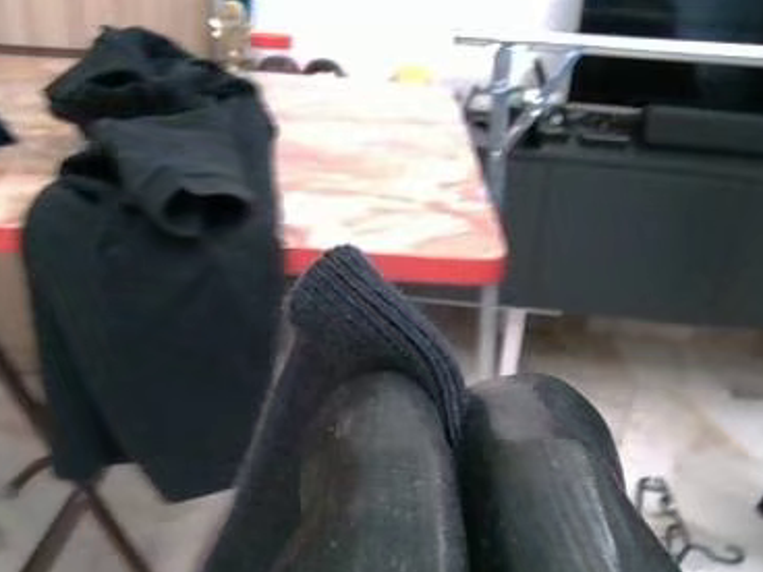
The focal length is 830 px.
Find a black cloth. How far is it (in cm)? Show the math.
Position in the image: (150, 241)
Opposite edges: (25, 264), (280, 264)
Apparent span = 280 - 25 = 255 px
Actual span ≈ 16.5 cm
Depth = focal length * actual span / apparent span = 830 * 16.5 / 255 = 53.7 cm
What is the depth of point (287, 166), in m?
0.726
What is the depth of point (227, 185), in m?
0.543
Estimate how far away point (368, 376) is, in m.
0.090
